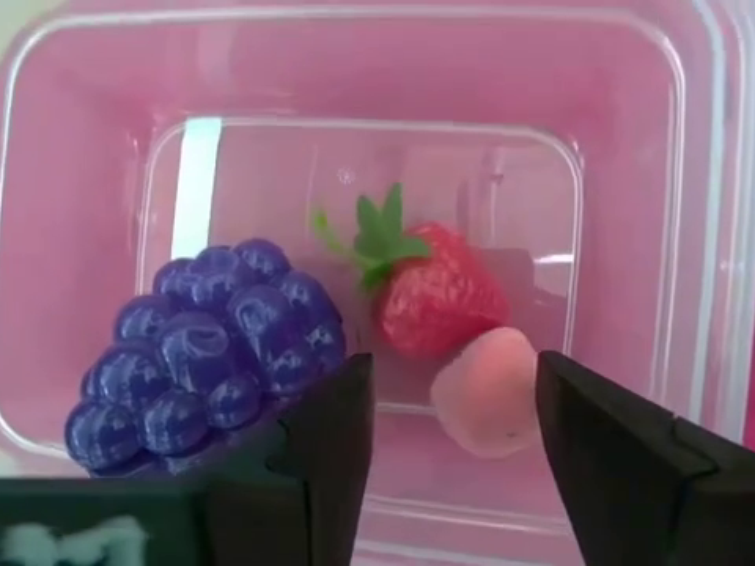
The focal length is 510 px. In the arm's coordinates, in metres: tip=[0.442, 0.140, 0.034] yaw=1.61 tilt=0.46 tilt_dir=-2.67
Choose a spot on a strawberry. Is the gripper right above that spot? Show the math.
Strawberry: at (439, 304)
Where the gripper would land: (459, 367)
Offset right in the picture ≈ -0.004 m
Offset up in the picture ≈ 0.014 m
Picture right, in the arm's axes = (cos(yaw), sin(yaw)) = (cos(1.61), sin(1.61)) = (-0.039, 0.999)
Picture up, in the arm's axes = (-sin(yaw), cos(yaw)) = (-0.999, -0.039)
Move = offset right * picture right + offset up * picture up = -0.004 * (-0.039, 0.999) + 0.014 * (-0.999, -0.039) = (-0.014, -0.005) m
Goal = tip + move = (0.442, 0.140) + (-0.014, -0.005) = (0.428, 0.135) m
Length of the move = sqrt((-0.014)^2 + (-0.005)^2) = 0.015 m
Lined up (within 0.02 m)? 0.015 < 0.02, so yes
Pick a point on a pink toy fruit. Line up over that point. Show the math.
Pink toy fruit: at (485, 384)
Where the gripper would land: (459, 367)
Offset right in the picture ≈ 0.007 m
Offset up in the picture ≈ -0.004 m
Picture right, in the arm's axes = (cos(yaw), sin(yaw)) = (cos(1.61), sin(1.61)) = (-0.039, 0.999)
Picture up, in the arm's axes = (-sin(yaw), cos(yaw)) = (-0.999, -0.039)
Move = offset right * picture right + offset up * picture up = 0.007 * (-0.039, 0.999) + (-0.004) * (-0.999, -0.039) = (0.004, 0.007) m
Goal = tip + move = (0.442, 0.140) + (0.004, 0.007) = (0.446, 0.147) m
Length of the move = sqrt(0.004^2 + 0.007^2) = 0.008 m
Lined up before moving (within 0.02 m)? 0.008 < 0.02, so yes
